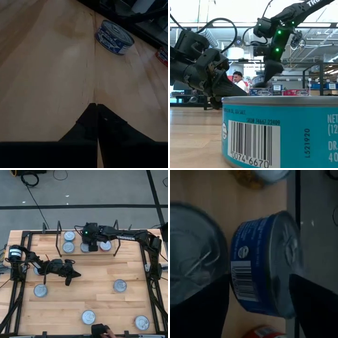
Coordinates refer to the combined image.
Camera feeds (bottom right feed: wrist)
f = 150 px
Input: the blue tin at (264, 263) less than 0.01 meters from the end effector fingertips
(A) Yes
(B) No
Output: B
